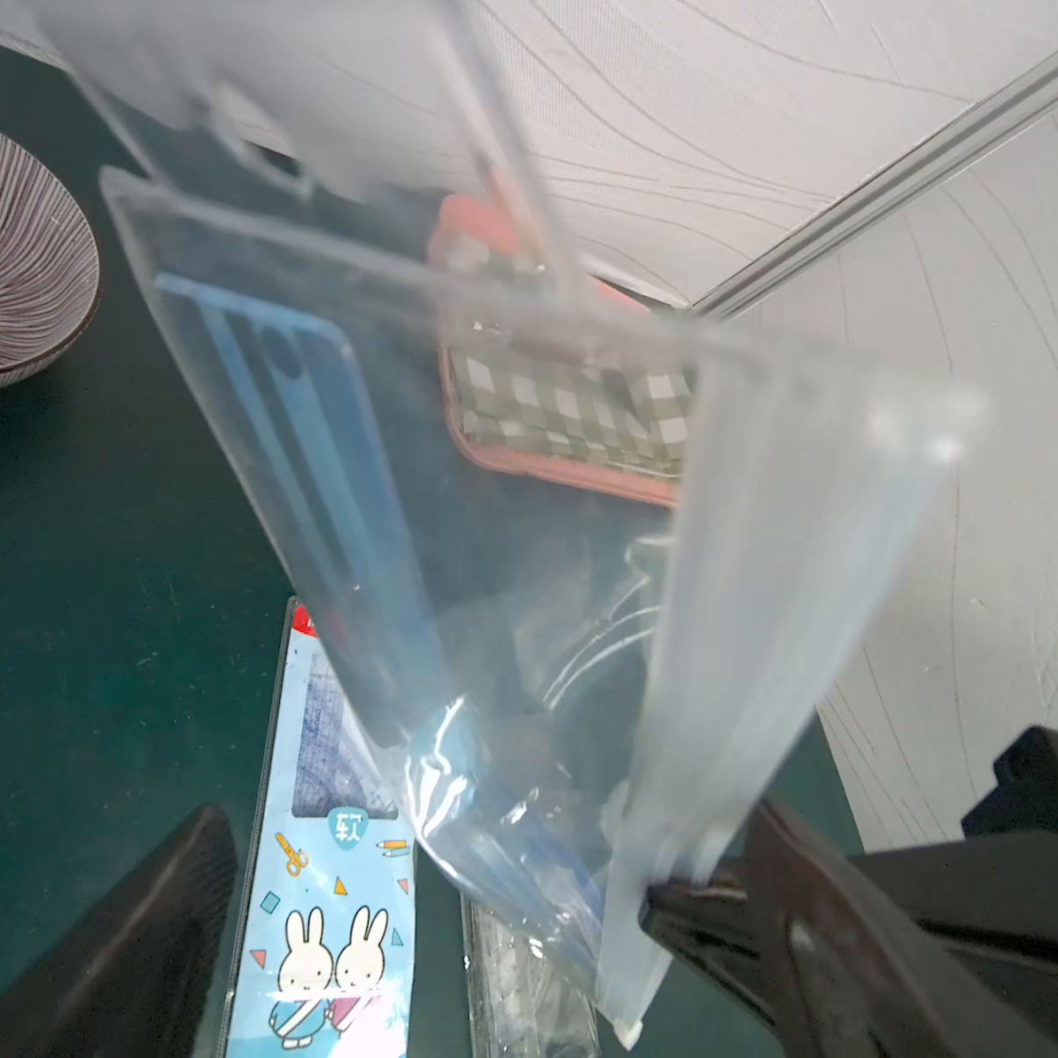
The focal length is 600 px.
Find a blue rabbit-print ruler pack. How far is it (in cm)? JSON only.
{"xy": [319, 1000], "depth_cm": 25.6}
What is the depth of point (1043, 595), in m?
0.533
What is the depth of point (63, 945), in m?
0.062
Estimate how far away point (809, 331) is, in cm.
68.8
